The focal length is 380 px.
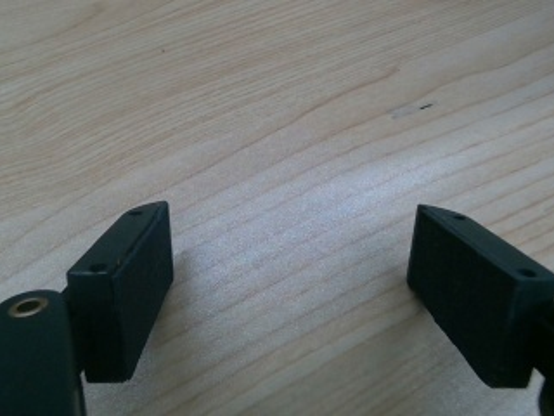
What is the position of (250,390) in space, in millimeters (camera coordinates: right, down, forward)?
(-7, 45, 92)

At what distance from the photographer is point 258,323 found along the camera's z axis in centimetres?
10.0

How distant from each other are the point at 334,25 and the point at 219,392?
149 millimetres

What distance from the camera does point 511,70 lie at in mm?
154

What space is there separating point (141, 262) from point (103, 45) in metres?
0.119

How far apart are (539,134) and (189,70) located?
0.428 feet

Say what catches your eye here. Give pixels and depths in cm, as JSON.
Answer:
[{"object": "desk", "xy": [148, 104], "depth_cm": 13.5}]

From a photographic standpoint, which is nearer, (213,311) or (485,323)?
(485,323)

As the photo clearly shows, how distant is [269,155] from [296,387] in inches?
2.81

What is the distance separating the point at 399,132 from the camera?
135 millimetres

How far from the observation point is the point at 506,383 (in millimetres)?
67

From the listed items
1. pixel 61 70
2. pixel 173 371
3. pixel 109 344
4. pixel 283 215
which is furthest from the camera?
pixel 61 70

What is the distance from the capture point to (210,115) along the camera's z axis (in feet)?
0.441

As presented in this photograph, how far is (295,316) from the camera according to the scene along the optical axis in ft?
0.333

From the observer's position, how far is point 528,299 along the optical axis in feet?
0.207

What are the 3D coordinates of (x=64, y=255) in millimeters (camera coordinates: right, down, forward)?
(-62, 14, 106)

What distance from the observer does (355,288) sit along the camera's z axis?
10.6 cm

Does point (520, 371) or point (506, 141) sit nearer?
point (520, 371)
